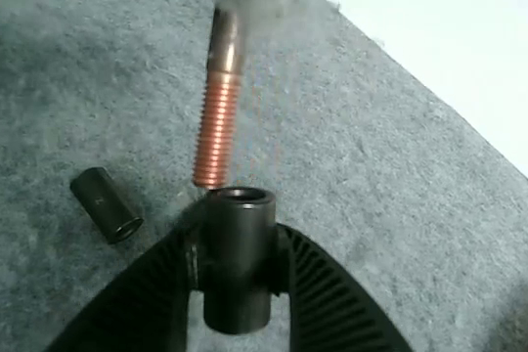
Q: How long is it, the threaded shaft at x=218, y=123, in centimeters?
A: roughly 4.6 centimeters
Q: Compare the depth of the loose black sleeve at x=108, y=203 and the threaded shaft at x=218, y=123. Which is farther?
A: the loose black sleeve
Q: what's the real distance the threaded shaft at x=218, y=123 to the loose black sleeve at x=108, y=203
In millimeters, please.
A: roughly 107 millimeters
